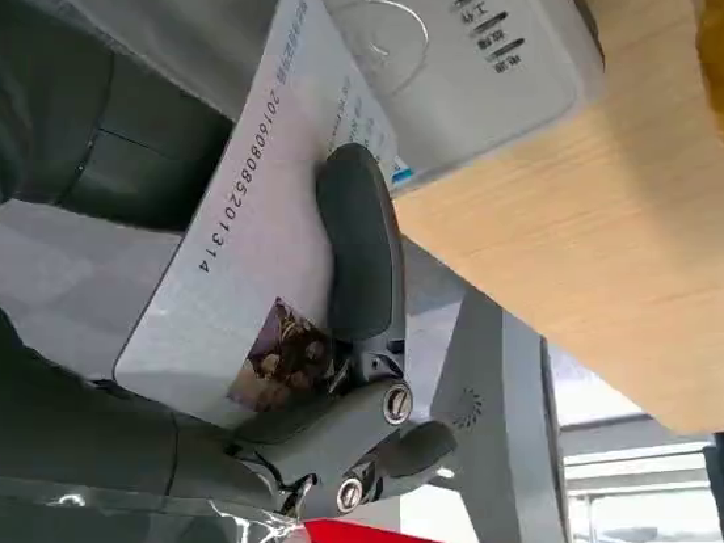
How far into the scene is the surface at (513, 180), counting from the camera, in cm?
21.0 centimetres.
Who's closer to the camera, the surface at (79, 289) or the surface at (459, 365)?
The surface at (459, 365).
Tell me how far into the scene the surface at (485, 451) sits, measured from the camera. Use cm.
117.1 centimetres.
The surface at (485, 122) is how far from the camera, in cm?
14.7 centimetres.
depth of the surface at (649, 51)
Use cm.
16.1 centimetres.
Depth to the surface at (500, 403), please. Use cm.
119.5 centimetres.
